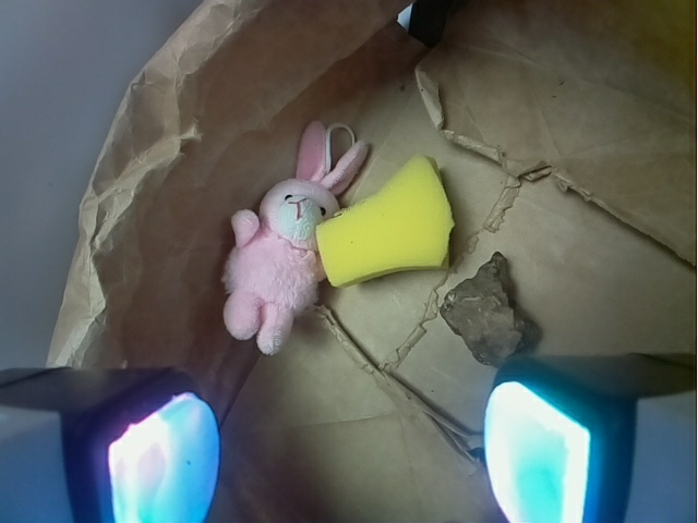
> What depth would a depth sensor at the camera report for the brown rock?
12.0 centimeters.
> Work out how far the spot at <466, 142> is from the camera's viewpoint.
14.6 centimeters.
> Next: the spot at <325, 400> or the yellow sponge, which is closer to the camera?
The yellow sponge.
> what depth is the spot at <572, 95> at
14.2 centimeters.
